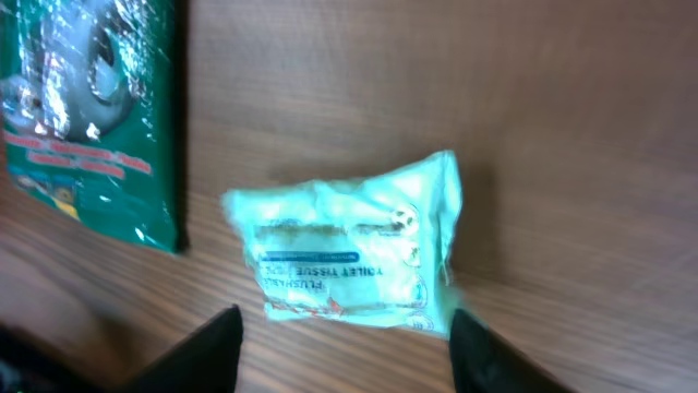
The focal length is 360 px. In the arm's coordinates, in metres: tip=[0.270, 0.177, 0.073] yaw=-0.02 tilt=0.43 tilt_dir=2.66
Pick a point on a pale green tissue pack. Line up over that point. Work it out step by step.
Pale green tissue pack: pixel (349, 257)
Spot straight below the gripper: (389, 262)
Error right in the picture: about -0.016 m
Error up in the picture: about 0.000 m
Picture right, in the arm's axes = (cos(yaw), sin(yaw)) = (cos(-0.02), sin(-0.02)) = (1.000, -0.020)
Picture up, in the arm's axes = (-sin(yaw), cos(yaw)) = (0.020, 1.000)
Move = error right * picture right + error up * picture up = -0.016 * (1.000, -0.020) + 0.000 * (0.020, 1.000) = (-0.016, 0.000) m
New position = tip + move = (0.270, 0.177) + (-0.016, 0.000) = (0.254, 0.177) m
Distance to move = sqrt((-0.016)^2 + 0.000^2) = 0.016 m
Lined up to begin with (within 0.02 m)? 0.016 < 0.02, so yes
